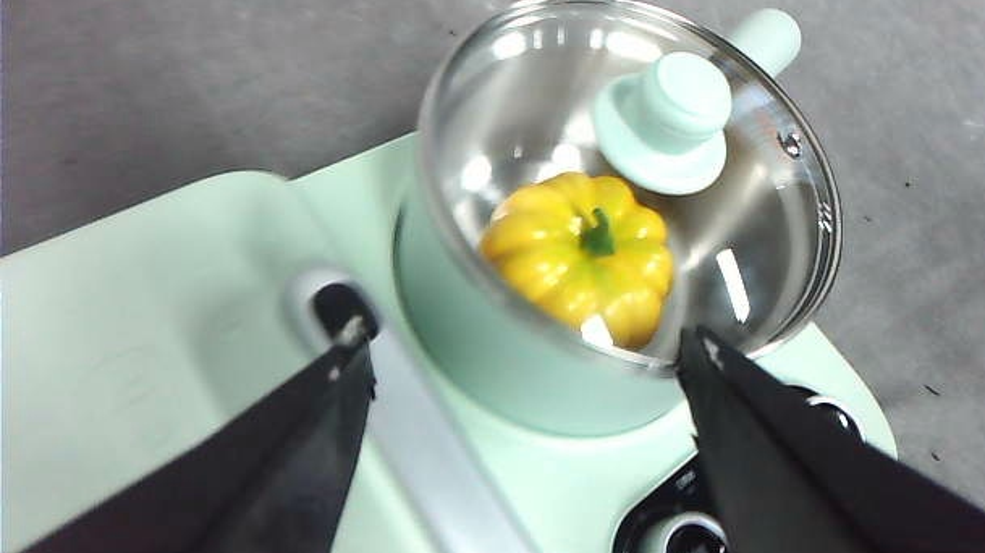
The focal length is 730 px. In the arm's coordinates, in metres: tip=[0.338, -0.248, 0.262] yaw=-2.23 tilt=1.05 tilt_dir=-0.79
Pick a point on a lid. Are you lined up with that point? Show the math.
Lid: pixel (760, 256)
Going straight down, the gripper lands at: (447, 520)
Gap right in the image ~ 0.116 m
Gap up in the image ~ 0.102 m
Image right, in the arm's axes = (cos(yaw), sin(yaw)) = (cos(-2.23), sin(-2.23)) = (-0.612, -0.790)
Image up, in the arm's axes = (-sin(yaw), cos(yaw)) = (0.790, -0.612)
Move = gap right * image right + gap up * image up = 0.116 * (-0.612, -0.790) + 0.102 * (0.790, -0.612) = (0.010, -0.154) m
New position = tip + move = (0.338, -0.248) + (0.010, -0.154) = (0.348, -0.402) m
Distance to move = sqrt(0.010**2 + (-0.154)**2) = 0.154 m
Lined up (within 0.02 m)? 0.154 >= 0.02, so no
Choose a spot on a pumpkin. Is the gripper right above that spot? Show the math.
Pumpkin: pixel (579, 249)
Going straight down, the gripper lands at: (447, 520)
Gap right in the image ~ 0.046 m
Gap up in the image ~ 0.103 m
Image right, in the arm's axes = (cos(yaw), sin(yaw)) = (cos(-2.23), sin(-2.23)) = (-0.612, -0.790)
Image up, in the arm's axes = (-sin(yaw), cos(yaw)) = (0.790, -0.612)
Move = gap right * image right + gap up * image up = 0.046 * (-0.612, -0.790) + 0.103 * (0.790, -0.612) = (0.053, -0.099) m
New position = tip + move = (0.338, -0.248) + (0.053, -0.099) = (0.391, -0.347) m
Distance to move = sqrt(0.053**2 + (-0.099)**2) = 0.112 m
Lined up (within 0.02 m)? 0.112 >= 0.02, so no
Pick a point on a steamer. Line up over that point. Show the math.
Steamer: pixel (486, 346)
Going straight down, the gripper lands at: (447, 520)
Gap right in the image ~ 0.010 m
Gap up in the image ~ 0.059 m
Image right, in the arm's axes = (cos(yaw), sin(yaw)) = (cos(-2.23), sin(-2.23)) = (-0.612, -0.790)
Image up, in the arm's axes = (-sin(yaw), cos(yaw)) = (0.790, -0.612)
Move = gap right * image right + gap up * image up = 0.010 * (-0.612, -0.790) + 0.059 * (0.790, -0.612) = (0.040, -0.044) m
New position = tip + move = (0.338, -0.248) + (0.040, -0.044) = (0.378, -0.292) m
Distance to move = sqrt(0.040**2 + (-0.044)**2) = 0.059 m
Already lined up (within 0.02 m)? 0.059 >= 0.02, so no
